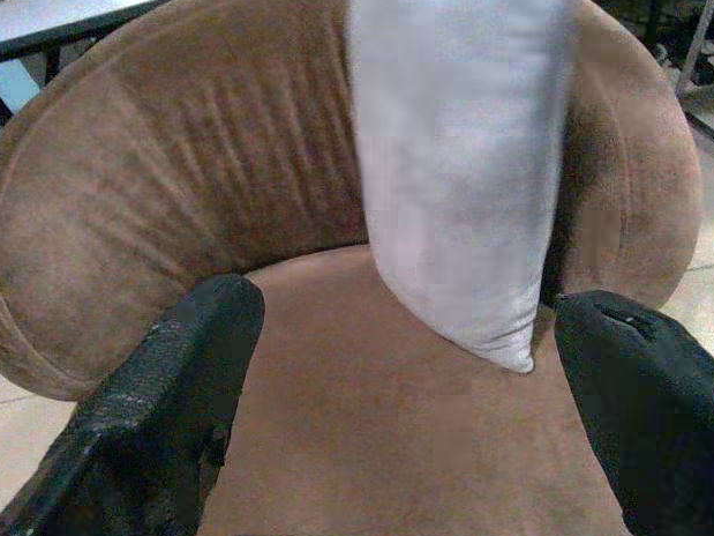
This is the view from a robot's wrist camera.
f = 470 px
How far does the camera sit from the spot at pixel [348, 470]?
Maybe 46.8 centimeters.
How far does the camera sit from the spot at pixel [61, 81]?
Maybe 61.1 centimeters.
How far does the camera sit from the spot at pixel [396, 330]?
Maybe 57.7 centimeters.
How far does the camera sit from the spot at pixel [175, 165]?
Maybe 63.8 centimeters.
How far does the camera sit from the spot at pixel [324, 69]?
Maybe 60.1 centimeters.
